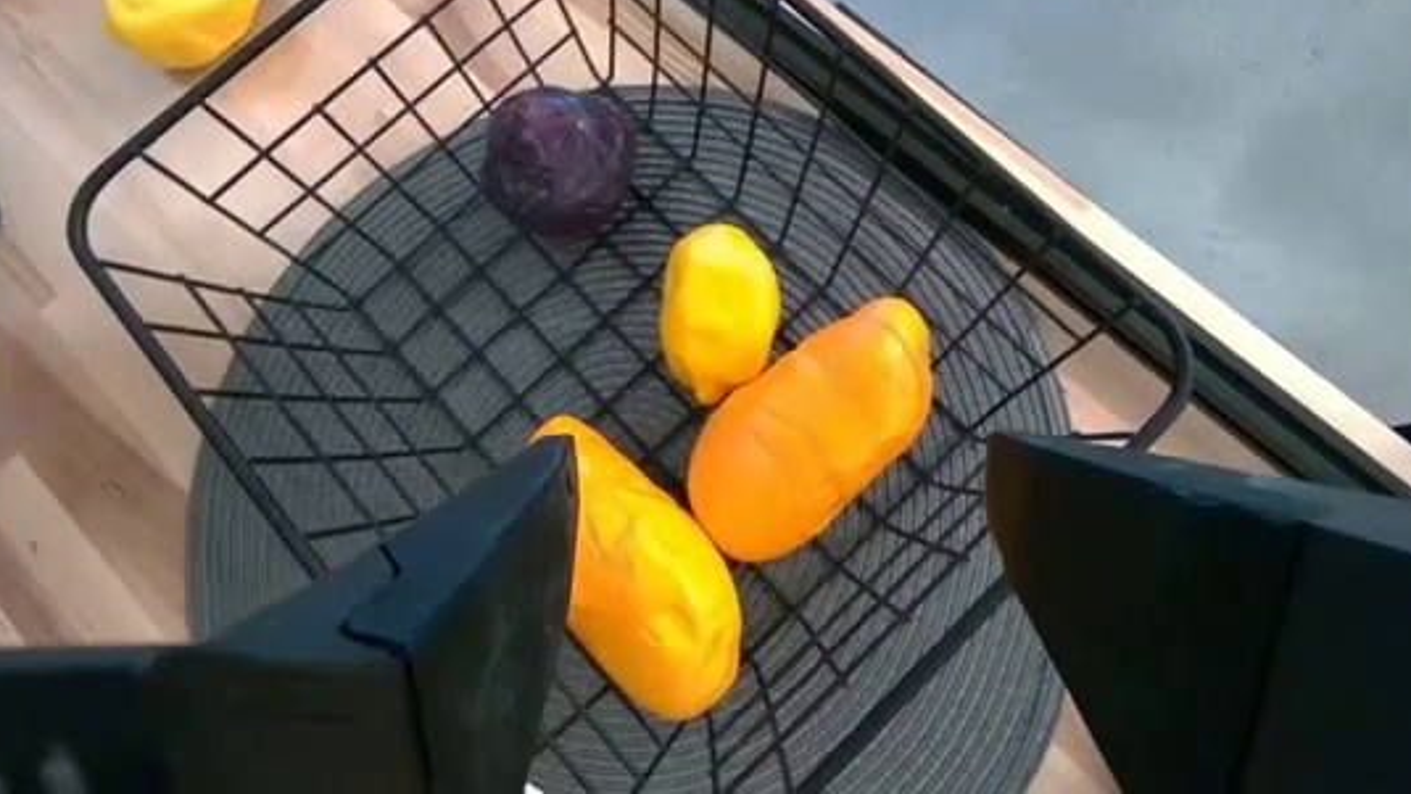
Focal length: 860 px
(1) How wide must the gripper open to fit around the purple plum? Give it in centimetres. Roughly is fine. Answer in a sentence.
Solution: The width of the purple plum is 6cm.
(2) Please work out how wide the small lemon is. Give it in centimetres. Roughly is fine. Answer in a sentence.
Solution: The real width of the small lemon is roughly 5cm.
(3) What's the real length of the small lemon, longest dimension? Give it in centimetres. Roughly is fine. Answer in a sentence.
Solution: The maximum extent of the small lemon is roughly 7cm.
